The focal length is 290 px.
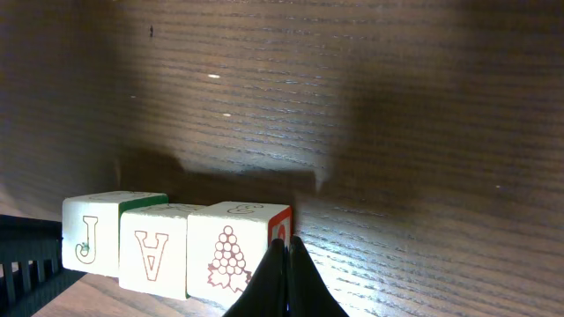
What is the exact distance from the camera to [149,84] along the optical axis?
0.133 m

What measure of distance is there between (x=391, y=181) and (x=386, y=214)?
0.013m

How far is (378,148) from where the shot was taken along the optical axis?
4.27 inches

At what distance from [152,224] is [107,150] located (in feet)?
0.210

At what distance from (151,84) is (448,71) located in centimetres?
12.3

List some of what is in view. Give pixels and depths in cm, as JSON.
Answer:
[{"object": "block", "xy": [152, 251], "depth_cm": 10.2}]

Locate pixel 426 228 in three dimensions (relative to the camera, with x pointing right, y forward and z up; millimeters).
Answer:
(55, 107, -27)

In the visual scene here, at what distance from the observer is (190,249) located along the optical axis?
98mm

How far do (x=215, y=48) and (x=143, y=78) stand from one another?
3.9 centimetres

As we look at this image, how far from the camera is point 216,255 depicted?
95 millimetres

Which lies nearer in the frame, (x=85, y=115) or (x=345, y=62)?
(x=345, y=62)

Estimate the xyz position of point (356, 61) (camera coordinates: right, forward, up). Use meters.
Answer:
(0.029, 0.107, 0.036)

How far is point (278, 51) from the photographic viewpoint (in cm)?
11.5

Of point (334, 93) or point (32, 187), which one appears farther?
point (32, 187)

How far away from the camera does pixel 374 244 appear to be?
113 mm

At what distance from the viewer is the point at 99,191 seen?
148 mm

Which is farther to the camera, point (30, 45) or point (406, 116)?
point (30, 45)

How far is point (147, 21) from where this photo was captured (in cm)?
12.9
